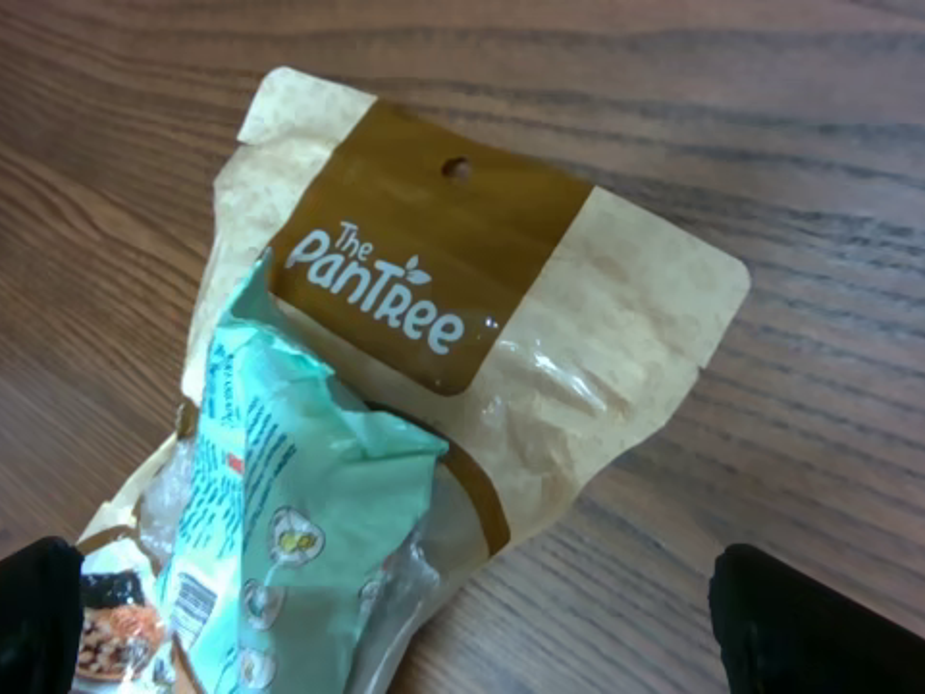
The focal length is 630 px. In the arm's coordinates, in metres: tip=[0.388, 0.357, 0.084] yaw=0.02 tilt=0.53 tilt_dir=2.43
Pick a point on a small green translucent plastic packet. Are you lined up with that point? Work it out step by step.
Small green translucent plastic packet: pixel (313, 471)
Spot straight below the gripper: (510, 474)
Gap right in the picture: about -0.026 m
Gap up in the picture: about 0.010 m
Picture right, in the arm's axes = (cos(yaw), sin(yaw)) = (cos(0.02), sin(0.02)) = (1.000, 0.020)
Picture up, in the arm's axes = (-sin(yaw), cos(yaw)) = (-0.020, 1.000)
Move = gap right * picture right + gap up * picture up = -0.026 * (1.000, 0.020) + 0.010 * (-0.020, 1.000) = (-0.026, 0.009) m
Goal = tip + move = (0.388, 0.357) + (-0.026, 0.009) = (0.362, 0.366) m
Length of the move = sqrt((-0.026)^2 + 0.009^2) = 0.028 m
Lined up (within 0.02 m)? 0.028 >= 0.02, so no
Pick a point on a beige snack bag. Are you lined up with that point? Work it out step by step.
Beige snack bag: pixel (515, 309)
Spot straight below the gripper: (510, 474)
Gap right in the picture: about -0.001 m
Gap up in the picture: about 0.039 m
Picture right, in the arm's axes = (cos(yaw), sin(yaw)) = (cos(0.02), sin(0.02)) = (1.000, 0.020)
Picture up, in the arm's axes = (-sin(yaw), cos(yaw)) = (-0.020, 1.000)
Move = gap right * picture right + gap up * picture up = -0.001 * (1.000, 0.020) + 0.039 * (-0.020, 1.000) = (-0.002, 0.039) m
Goal = tip + move = (0.388, 0.357) + (-0.002, 0.039) = (0.386, 0.396) m
Length of the move = sqrt((-0.002)^2 + 0.039^2) = 0.039 m
Lined up (within 0.02 m)? 0.039 >= 0.02, so no
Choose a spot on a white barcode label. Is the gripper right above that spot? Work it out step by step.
White barcode label: pixel (197, 598)
Spot straight below the gripper: (510, 474)
Gap right in the picture: about -0.084 m
Gap up in the picture: about -0.041 m
Picture right, in the arm's axes = (cos(yaw), sin(yaw)) = (cos(0.02), sin(0.02)) = (1.000, 0.020)
Picture up, in the arm's axes = (-sin(yaw), cos(yaw)) = (-0.020, 1.000)
Move = gap right * picture right + gap up * picture up = -0.084 * (1.000, 0.020) + (-0.041) * (-0.020, 1.000) = (-0.083, -0.043) m
Goal = tip + move = (0.388, 0.357) + (-0.083, -0.043) = (0.305, 0.314) m
Length of the move = sqrt((-0.083)^2 + (-0.043)^2) = 0.093 m
Lined up (within 0.02 m)? 0.093 >= 0.02, so no
